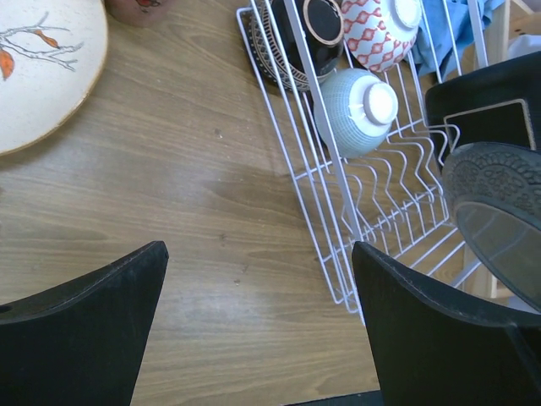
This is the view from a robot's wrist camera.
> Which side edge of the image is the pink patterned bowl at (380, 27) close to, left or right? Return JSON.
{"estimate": "right"}
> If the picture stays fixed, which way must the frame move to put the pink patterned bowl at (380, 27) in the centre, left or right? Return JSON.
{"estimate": "right"}
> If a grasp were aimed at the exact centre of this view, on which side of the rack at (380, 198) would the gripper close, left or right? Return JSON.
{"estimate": "left"}
